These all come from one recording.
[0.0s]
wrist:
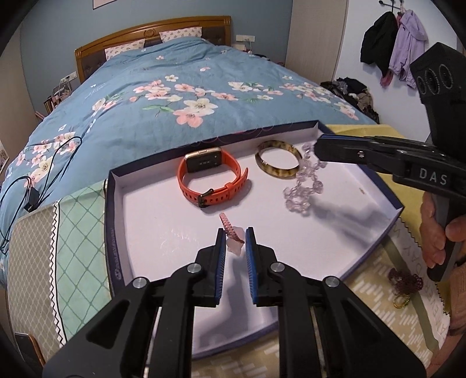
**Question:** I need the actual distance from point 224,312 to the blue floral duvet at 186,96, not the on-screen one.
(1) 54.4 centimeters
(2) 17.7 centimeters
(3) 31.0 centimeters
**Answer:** (1)

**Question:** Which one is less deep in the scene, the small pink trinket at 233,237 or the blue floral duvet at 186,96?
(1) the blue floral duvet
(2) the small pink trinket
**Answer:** (2)

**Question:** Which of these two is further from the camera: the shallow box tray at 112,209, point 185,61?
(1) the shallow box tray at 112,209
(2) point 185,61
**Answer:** (2)

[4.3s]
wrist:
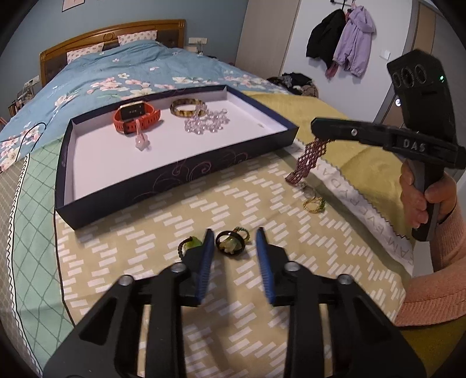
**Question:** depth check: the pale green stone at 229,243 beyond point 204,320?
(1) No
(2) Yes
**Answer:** (2)

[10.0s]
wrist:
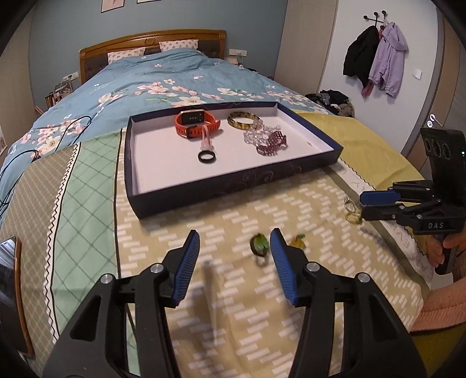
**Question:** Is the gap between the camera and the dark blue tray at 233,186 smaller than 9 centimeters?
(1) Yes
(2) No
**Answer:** (2)

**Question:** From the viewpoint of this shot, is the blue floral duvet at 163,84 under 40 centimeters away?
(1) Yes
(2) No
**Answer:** (2)

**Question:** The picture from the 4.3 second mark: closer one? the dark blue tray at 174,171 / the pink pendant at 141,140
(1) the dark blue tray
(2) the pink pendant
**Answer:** (1)

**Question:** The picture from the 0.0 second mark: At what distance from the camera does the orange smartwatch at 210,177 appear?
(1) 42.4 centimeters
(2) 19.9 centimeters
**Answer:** (2)

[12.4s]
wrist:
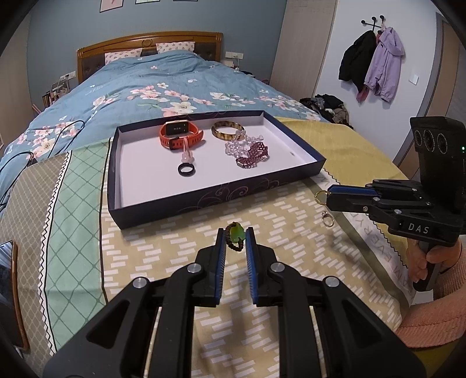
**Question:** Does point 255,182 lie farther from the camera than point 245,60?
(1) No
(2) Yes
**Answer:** (1)

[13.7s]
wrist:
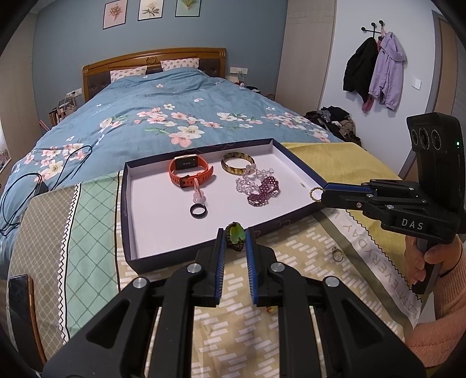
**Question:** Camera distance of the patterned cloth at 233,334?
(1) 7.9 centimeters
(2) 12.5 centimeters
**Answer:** (2)

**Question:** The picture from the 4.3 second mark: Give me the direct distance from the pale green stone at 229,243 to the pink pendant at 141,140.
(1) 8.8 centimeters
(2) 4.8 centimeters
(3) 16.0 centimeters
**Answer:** (3)

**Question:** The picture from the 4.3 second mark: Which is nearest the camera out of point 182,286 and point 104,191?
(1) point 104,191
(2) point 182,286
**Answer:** (2)

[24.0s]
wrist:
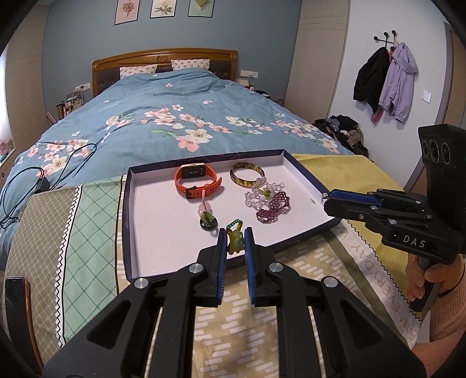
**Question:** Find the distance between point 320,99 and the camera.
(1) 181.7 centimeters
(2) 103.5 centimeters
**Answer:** (1)

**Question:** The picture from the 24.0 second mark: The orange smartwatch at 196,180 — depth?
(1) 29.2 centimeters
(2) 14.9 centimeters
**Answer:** (1)

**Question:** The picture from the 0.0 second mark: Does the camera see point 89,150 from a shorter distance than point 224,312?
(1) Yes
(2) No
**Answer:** (2)

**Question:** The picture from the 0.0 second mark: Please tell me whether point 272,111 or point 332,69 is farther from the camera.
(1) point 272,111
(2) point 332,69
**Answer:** (2)

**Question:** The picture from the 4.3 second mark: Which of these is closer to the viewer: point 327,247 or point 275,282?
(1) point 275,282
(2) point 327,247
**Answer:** (1)

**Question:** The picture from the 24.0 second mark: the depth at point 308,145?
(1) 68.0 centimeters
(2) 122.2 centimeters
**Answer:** (1)

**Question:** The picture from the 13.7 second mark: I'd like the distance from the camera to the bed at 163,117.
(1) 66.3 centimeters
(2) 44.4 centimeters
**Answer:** (1)

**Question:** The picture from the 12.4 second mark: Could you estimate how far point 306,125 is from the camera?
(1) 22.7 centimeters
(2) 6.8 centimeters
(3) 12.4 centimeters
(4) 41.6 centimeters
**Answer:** (4)

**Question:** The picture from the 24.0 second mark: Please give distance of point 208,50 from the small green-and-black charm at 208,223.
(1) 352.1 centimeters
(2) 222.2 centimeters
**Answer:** (2)

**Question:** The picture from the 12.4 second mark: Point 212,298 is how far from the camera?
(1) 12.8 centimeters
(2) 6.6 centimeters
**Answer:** (2)

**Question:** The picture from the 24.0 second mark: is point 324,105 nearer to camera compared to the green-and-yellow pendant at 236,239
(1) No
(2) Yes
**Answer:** (1)

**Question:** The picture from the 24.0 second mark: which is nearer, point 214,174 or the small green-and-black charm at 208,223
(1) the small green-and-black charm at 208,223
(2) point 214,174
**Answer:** (1)

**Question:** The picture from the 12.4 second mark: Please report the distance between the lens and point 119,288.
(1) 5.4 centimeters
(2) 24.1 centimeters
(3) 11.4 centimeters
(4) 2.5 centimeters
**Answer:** (3)

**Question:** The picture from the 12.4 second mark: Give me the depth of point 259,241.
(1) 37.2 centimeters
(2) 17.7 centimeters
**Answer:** (2)

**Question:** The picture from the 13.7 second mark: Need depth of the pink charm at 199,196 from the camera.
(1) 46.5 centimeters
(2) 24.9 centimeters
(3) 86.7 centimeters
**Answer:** (2)

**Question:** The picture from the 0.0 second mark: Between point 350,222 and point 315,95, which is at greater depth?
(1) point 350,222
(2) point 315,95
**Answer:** (2)

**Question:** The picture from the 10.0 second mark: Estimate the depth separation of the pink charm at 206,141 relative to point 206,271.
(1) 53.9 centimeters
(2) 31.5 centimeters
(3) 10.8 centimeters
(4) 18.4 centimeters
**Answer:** (3)

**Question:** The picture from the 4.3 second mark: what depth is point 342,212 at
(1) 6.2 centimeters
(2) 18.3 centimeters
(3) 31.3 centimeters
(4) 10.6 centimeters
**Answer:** (2)

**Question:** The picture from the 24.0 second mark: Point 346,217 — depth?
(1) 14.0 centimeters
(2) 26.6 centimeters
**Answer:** (1)

